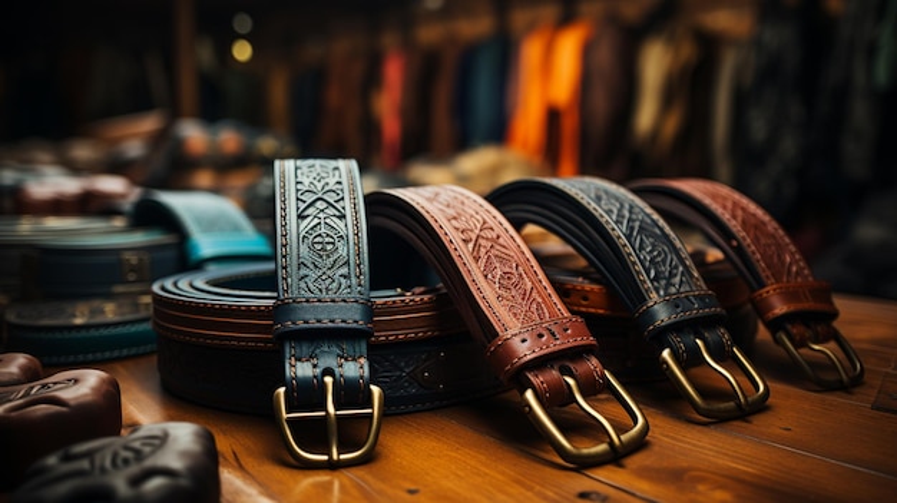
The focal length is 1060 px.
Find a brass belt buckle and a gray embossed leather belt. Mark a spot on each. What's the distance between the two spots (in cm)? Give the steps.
Brass belt buckle: pixel (595, 450), depth ≈ 42.7 cm
Gray embossed leather belt: pixel (324, 305), depth ≈ 46.1 cm
Gap across the image ≈ 12.7 cm
Depth gap = 46.1 − 42.7 = 3.4 cm
Total distance = √(gap across the image² + depth gap²) = √(12.7² + 3.4²) = 13.1 cm
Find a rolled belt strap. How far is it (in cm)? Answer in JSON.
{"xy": [503, 307], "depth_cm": 46.5}
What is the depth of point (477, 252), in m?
0.489
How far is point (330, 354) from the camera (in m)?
0.453
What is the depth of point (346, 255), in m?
0.483
